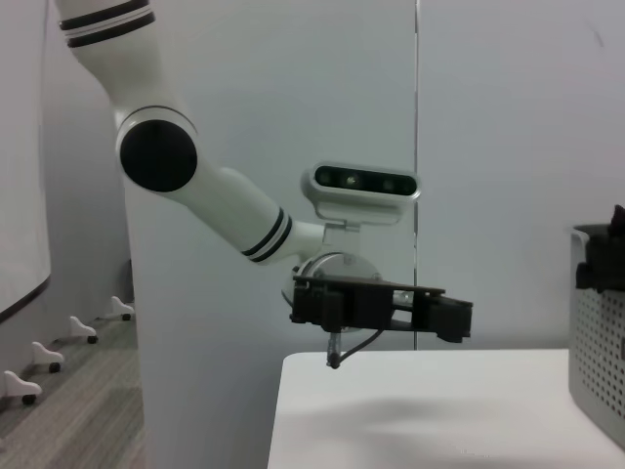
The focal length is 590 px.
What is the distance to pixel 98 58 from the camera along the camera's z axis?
437mm

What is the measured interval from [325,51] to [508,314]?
453 millimetres

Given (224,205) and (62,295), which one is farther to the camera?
(62,295)

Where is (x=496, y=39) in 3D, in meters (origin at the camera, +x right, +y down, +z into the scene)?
(0.233, -0.258, 0.784)

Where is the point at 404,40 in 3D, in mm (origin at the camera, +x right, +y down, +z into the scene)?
(113, -258, 787)

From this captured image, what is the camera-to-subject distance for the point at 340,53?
793mm

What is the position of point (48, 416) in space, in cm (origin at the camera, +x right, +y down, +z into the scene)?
(-106.8, 71.4, 235.6)

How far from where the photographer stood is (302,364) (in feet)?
2.609

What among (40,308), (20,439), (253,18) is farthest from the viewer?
(40,308)

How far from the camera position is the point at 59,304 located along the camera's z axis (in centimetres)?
310.1

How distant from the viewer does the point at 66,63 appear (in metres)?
2.882

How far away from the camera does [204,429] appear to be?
88.9cm

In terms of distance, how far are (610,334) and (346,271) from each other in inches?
9.96

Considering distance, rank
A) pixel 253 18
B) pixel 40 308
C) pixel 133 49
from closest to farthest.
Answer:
1. pixel 133 49
2. pixel 253 18
3. pixel 40 308

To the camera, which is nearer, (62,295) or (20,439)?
(20,439)

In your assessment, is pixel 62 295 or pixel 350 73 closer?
pixel 350 73

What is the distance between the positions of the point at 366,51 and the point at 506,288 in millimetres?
388

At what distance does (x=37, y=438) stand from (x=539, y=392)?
2036 mm

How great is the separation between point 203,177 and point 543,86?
0.529 meters

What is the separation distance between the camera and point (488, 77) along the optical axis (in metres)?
0.795

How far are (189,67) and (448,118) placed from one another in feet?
1.172

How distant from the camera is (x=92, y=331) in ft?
10.506

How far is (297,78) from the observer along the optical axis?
802mm
